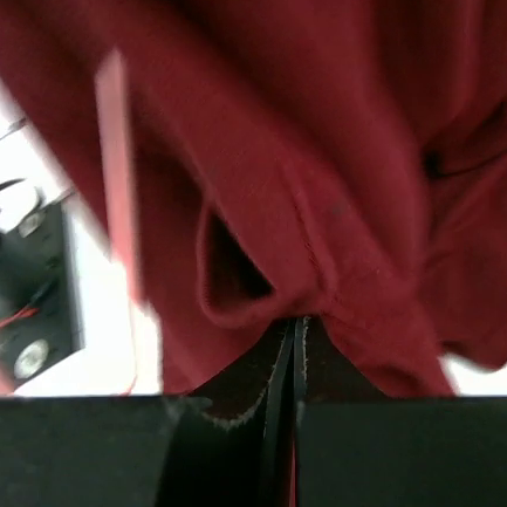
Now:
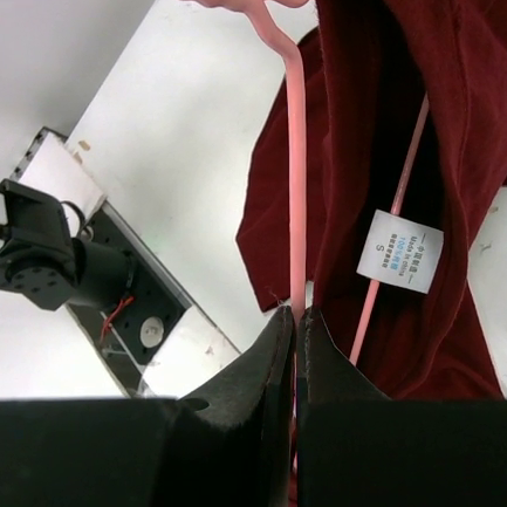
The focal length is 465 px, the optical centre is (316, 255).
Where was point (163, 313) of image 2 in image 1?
[54, 342]
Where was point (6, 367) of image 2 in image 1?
out of view
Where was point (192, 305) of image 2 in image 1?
[82, 345]
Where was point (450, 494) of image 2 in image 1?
on the gripper
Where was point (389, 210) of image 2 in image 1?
hidden
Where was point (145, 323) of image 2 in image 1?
[34, 339]
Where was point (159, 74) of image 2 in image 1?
hidden
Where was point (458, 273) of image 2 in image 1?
moved
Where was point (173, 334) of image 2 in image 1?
[50, 366]
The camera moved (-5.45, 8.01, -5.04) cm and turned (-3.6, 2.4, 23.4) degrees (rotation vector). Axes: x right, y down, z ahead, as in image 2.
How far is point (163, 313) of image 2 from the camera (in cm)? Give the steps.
Same point in image 1: (54, 342)
Lens distortion: small
Corrected for the turn = (54, 342) rotated by (3.6, -2.4, -23.4) degrees = (84, 415)
Parallax in y = 415 − 313 = 102 px
Pixels from centre = 415 − 255 = 160 px
Depth = (focal length × move down − pixels from centre × move ahead) / parallax = (465 × 8.01 − 160 × (-5.04)) / 102 = (3724.65 − (-806.4)) / 102 = 4531.05 / 102 = 44.4 cm
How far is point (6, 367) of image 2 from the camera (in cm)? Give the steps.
Same point in image 1: out of view, so can't triangulate
Estimated depth ≈ 56.6 cm
